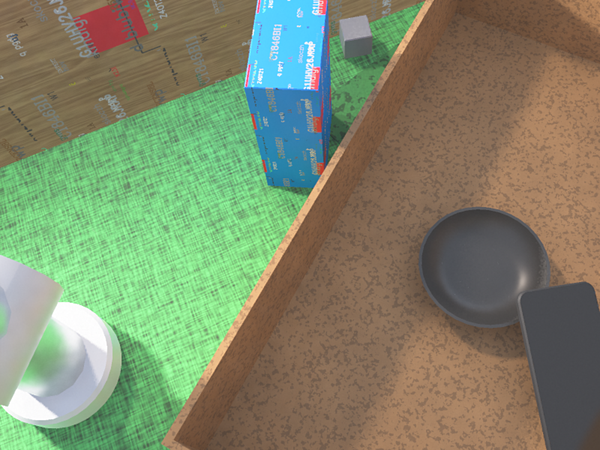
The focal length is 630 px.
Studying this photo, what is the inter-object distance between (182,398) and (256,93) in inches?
11.92

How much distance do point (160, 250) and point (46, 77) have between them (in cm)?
55.2

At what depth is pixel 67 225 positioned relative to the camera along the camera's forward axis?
2.317 feet

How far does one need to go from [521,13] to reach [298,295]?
1.375 ft

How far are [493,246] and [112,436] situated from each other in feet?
1.387

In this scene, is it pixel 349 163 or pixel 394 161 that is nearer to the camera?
pixel 349 163

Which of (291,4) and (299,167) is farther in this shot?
(299,167)

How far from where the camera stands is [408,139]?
0.717m

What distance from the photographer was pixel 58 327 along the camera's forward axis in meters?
0.560

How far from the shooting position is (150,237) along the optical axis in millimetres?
693

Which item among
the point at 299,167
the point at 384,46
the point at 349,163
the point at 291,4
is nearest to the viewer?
the point at 291,4

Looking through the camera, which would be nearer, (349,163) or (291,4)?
(291,4)

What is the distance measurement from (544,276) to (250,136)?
353 millimetres

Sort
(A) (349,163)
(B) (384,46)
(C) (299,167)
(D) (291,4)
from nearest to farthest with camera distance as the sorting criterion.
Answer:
(D) (291,4) < (A) (349,163) < (C) (299,167) < (B) (384,46)

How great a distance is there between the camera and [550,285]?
0.637 meters

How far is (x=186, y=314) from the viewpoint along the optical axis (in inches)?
25.78

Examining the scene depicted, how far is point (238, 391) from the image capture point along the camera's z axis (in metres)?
0.615

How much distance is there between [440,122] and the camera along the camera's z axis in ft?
2.372

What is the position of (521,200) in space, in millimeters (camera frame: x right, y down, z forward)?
(237, -26, 677)

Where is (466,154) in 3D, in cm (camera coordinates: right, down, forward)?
(18.4, -7.8, 70.4)

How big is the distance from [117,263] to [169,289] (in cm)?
6.7

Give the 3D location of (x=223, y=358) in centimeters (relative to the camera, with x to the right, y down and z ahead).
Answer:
(-6.2, 10.8, 51.5)

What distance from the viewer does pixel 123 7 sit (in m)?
1.015
